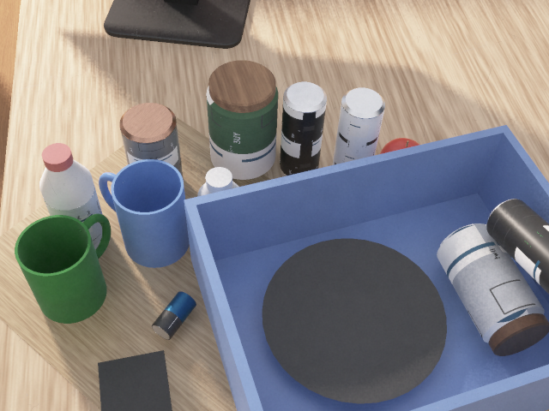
Q1. Checking: how far is the can seen at (302, 128) from my camera right now? [cm]
A1. Roughly 83.9 cm from the viewpoint.

Q2. Checking: how far is pixel (477, 217) from my camera right now? [cm]
A2. Roughly 88.7 cm from the viewpoint.

Q3. Checking: how far is the mug seen at (149, 193) from my camera right now? [cm]
A3. Roughly 83.9 cm from the viewpoint.

Q4. Checking: how far is the battery seen at (174, 315) from my camera right now? [cm]
A4. Roughly 76.4 cm from the viewpoint.

Q5. Checking: how far is pixel (115, 193) from my camera right now? [cm]
A5. Roughly 77.6 cm from the viewpoint.

